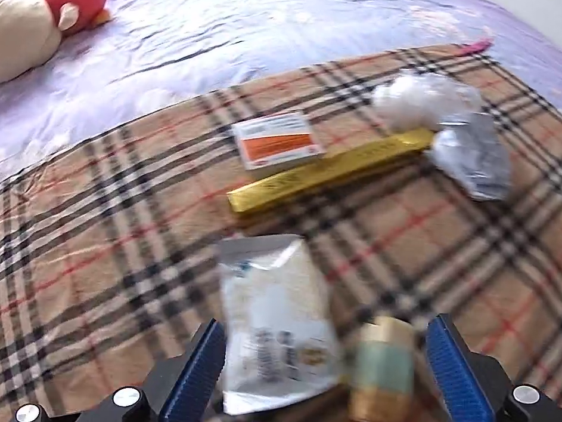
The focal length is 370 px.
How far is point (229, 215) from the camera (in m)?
0.219
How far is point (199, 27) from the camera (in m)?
0.832
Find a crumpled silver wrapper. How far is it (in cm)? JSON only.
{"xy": [475, 159], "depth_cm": 22.1}
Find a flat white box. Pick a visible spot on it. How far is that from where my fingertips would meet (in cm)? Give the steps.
Where the fingertips would meet: at (325, 325), depth: about 13.1 cm
Flat white box: at (278, 141), depth: about 23.5 cm
Forward = object depth - fingertip depth = 23.5 - 13.1 = 10.4 cm
Right of the fingertips: about -3.1 cm
Down from the fingertips: about -9.3 cm
Distance = sqrt(forward^2 + right^2 + down^2) = sqrt(10.4^2 + (-3.1)^2 + (-9.3)^2) = 14.3 cm
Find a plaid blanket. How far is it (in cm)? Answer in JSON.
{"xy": [388, 224], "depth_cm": 22.4}
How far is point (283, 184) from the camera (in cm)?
21.8
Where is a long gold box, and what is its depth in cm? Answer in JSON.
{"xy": [329, 179], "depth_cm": 22.7}
